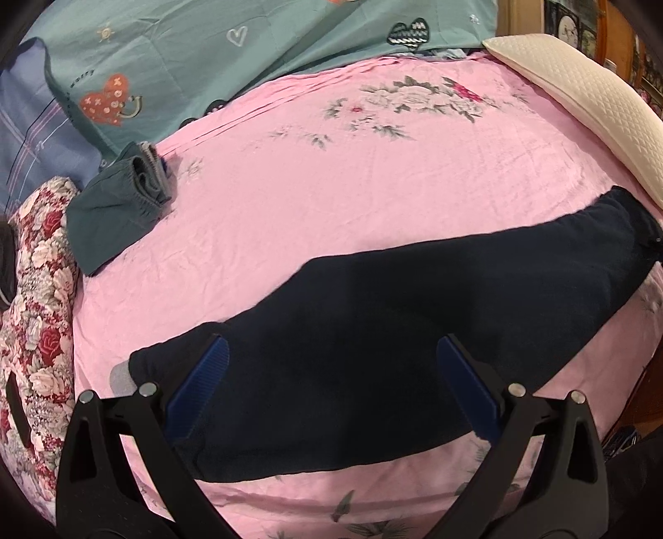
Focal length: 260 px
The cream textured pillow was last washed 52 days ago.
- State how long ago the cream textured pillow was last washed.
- 52 days ago
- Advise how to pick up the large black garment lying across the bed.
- Pinch a single layer or edge of the fabric and lift slowly, so the sheet beneath isn't grabbed too.
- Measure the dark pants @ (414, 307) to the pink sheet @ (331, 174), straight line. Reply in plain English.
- The real-world distance between the dark pants @ (414, 307) and the pink sheet @ (331, 174) is approximately 208 millimetres.
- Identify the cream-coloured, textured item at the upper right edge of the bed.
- It looks like a pillow.
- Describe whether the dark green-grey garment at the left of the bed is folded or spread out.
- It is folded into a compact bundle.
